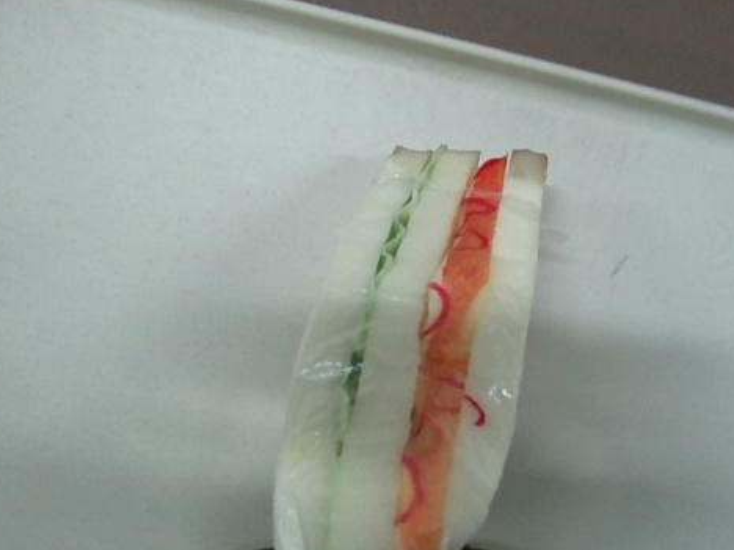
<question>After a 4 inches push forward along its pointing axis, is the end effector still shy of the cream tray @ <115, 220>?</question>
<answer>No</answer>
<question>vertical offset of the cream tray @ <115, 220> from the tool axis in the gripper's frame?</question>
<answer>Up 3.1 inches</answer>
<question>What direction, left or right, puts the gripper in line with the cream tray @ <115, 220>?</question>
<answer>Left</answer>
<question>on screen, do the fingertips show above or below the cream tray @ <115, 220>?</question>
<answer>Below</answer>
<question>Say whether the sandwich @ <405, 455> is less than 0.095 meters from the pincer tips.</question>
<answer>Yes</answer>
